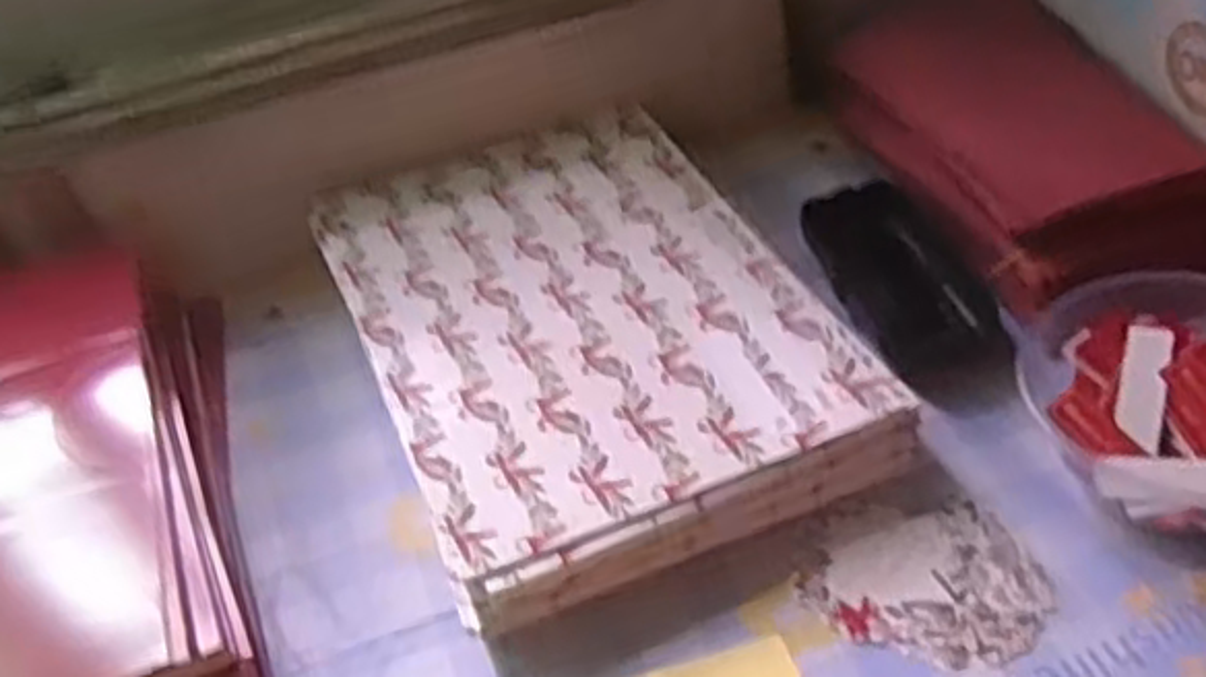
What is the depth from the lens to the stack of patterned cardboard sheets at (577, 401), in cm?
54.2
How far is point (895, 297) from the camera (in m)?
0.527
